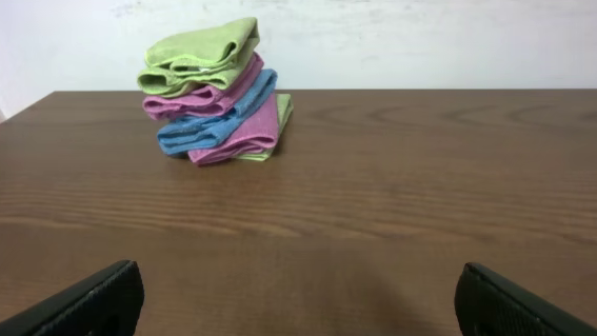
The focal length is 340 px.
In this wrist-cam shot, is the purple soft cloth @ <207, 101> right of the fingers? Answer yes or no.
No.

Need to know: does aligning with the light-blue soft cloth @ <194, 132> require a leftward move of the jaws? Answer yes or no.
Yes.

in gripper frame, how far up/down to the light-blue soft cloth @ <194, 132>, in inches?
It's 3.1 in down.

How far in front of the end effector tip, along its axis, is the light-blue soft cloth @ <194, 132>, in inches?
12.1 in ahead.

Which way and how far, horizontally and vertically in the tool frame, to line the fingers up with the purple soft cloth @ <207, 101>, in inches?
Go 3.9 in left and 1.6 in down.

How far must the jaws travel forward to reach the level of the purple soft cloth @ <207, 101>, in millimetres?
Around 305 mm forward.

